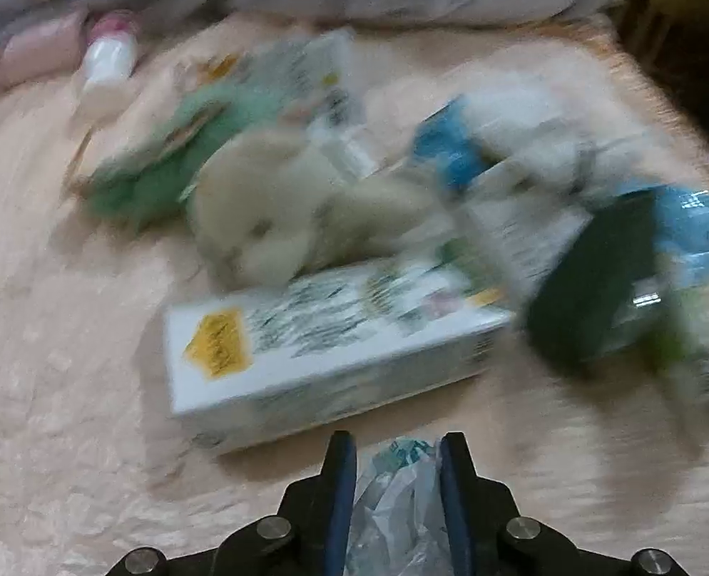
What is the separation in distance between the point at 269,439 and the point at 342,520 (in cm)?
8.6

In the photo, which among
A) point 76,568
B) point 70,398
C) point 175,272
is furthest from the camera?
point 175,272

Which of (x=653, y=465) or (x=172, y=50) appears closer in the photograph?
(x=653, y=465)

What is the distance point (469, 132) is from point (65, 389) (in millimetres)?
223

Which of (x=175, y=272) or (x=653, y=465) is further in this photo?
(x=175, y=272)

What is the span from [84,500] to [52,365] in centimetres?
7.4

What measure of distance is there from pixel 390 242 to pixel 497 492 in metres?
0.116

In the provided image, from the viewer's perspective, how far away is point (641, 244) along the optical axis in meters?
0.154

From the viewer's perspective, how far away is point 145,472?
0.514ft

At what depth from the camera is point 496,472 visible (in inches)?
6.07

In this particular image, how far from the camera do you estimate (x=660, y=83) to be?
3.224ft

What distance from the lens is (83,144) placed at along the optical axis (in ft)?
0.950

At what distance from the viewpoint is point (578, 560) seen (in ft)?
0.193

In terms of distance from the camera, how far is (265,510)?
15.0 centimetres

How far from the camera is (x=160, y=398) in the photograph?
17.7 centimetres

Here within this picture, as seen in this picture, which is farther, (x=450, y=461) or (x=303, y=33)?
(x=303, y=33)

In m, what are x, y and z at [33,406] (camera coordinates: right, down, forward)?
(-0.161, 0.052, 0.169)

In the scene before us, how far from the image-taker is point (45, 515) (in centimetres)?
13.8

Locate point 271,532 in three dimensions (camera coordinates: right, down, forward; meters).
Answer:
(-0.017, 0.045, 0.073)

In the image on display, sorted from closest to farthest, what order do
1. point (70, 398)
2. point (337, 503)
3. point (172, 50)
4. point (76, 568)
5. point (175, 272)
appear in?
1. point (337, 503)
2. point (76, 568)
3. point (70, 398)
4. point (175, 272)
5. point (172, 50)

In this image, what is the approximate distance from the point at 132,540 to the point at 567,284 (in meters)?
0.203

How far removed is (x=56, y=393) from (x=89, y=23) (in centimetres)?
38.1

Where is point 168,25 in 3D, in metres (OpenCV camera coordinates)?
(-0.193, -0.272, 0.362)
